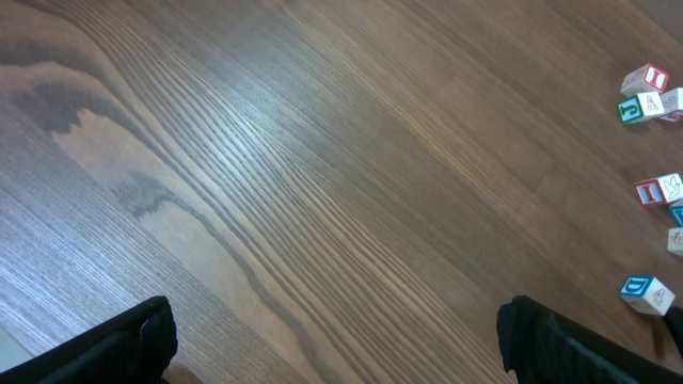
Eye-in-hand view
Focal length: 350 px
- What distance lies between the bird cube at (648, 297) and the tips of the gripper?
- roughly 17.0 inches
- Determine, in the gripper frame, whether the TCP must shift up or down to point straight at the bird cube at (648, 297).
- down
